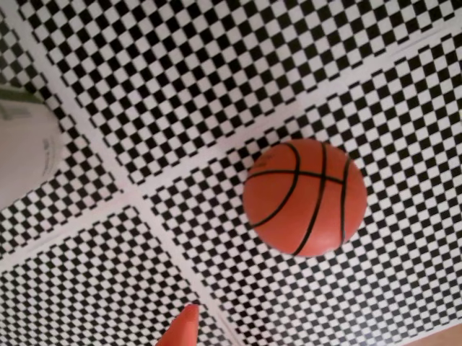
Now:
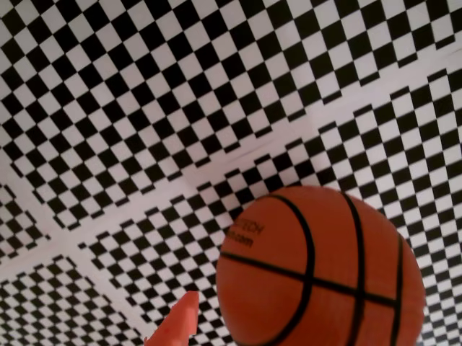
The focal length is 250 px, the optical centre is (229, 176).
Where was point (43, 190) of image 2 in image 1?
[123, 156]
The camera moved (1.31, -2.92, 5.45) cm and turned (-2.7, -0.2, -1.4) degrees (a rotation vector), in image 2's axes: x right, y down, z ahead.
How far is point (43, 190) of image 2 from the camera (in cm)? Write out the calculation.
In image 1: (123, 156)
Lens distortion: small
Corrected for the turn = (123, 156) rotated by (2.7, 0.2, 1.4) degrees = (124, 142)
Parallax in x = 124 - 43 = 81 px
Pixels from centre = 124 - 229 = -105 px
Depth = (focal length × move right - pixels from centre × move ahead) / parallax = (250 × 1.31 - (-105) × 5.45) / 81 = (327.5 - (-572.25)) / 81 = 899.75 / 81 = 11.1 cm
